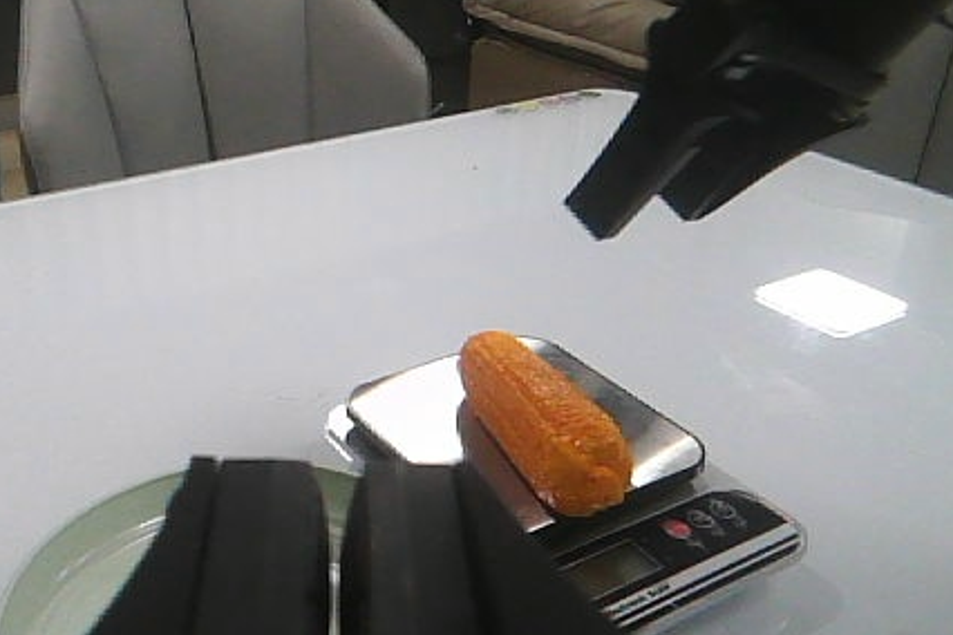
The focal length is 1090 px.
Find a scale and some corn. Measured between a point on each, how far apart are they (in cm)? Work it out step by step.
Scale: pixel (690, 537), depth ≈ 49.4 cm
Corn: pixel (555, 437), depth ≈ 47.3 cm
Offset across the image ≈ 8.0 cm
Depth offset = 49.4 - 47.3 = 2.1 cm
Distance = sqrt(offset across the image^2 + depth offset^2) = sqrt(8.0^2 + 2.1^2) = 8.3 cm
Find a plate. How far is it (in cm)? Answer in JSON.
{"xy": [79, 571], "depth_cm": 48.3}
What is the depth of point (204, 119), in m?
1.31
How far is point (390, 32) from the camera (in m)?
1.28
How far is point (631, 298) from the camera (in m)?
0.76
